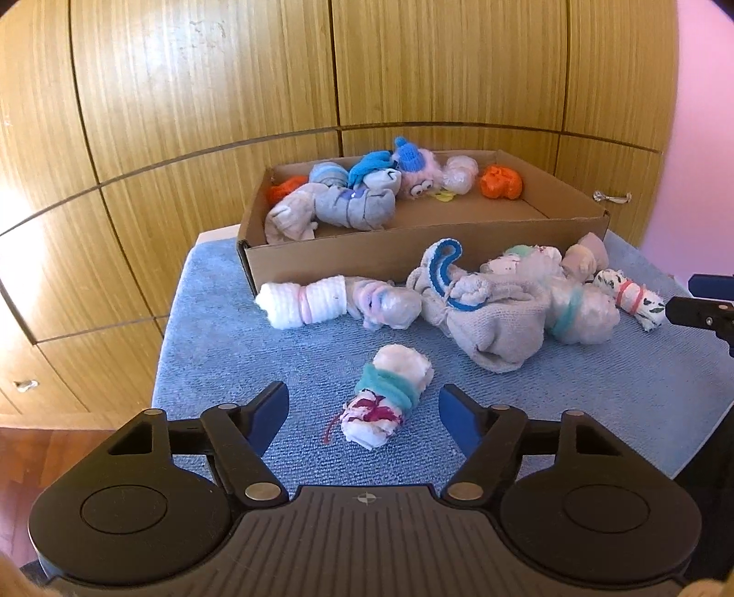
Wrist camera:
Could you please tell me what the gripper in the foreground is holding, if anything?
It isn't holding anything; its two fingers are open.
I'm checking: the spot at (368, 177) further than 0.2 metres from the camera? Yes or no?
Yes.
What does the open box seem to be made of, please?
Brown cardboard
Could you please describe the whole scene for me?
An open brown cardboard box sits on a blue surface, with several soft, sock-like bundles in and in front of it. Curved wood-look panels stand behind it, and a dark gripper with two blue-padded fingers is in the foreground. Part of another dark, blue-tipped device shows at the right edge.
